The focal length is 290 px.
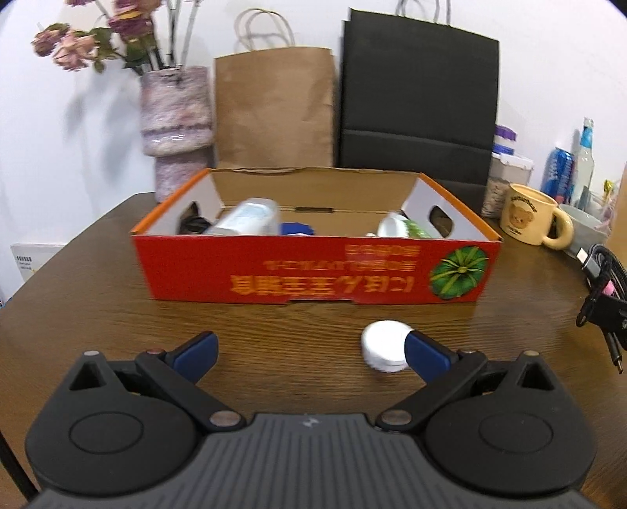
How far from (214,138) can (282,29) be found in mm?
244

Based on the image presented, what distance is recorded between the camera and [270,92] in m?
0.420

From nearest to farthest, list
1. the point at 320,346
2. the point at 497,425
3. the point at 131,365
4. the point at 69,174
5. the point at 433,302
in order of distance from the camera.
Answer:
the point at 497,425 < the point at 131,365 < the point at 320,346 < the point at 433,302 < the point at 69,174

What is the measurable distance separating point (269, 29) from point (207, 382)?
55.4 centimetres

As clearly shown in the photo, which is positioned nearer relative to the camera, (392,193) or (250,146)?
(392,193)

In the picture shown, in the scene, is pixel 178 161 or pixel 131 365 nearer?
pixel 131 365

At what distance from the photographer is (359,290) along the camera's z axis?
24.8 centimetres

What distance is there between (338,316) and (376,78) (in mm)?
344

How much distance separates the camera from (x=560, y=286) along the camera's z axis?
0.940 feet

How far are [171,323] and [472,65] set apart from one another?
1.726 feet

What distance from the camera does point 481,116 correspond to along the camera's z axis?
36.7 cm

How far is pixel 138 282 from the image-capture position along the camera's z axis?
0.278 meters

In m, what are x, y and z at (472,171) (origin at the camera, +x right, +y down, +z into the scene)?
(0.264, -0.148, 0.415)

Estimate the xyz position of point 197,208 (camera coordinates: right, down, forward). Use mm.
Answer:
(-147, -67, 351)

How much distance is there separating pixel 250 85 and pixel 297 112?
95 mm

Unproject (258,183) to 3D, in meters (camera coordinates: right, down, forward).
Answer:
(-0.080, -0.117, 0.423)

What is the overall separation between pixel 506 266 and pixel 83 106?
2.944ft

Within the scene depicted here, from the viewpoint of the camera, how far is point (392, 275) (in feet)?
0.785

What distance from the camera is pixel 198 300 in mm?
253

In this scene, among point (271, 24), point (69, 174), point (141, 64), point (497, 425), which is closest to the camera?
point (497, 425)

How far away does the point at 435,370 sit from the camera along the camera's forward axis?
0.339 ft

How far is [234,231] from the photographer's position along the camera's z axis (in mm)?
237

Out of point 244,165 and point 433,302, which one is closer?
point 433,302
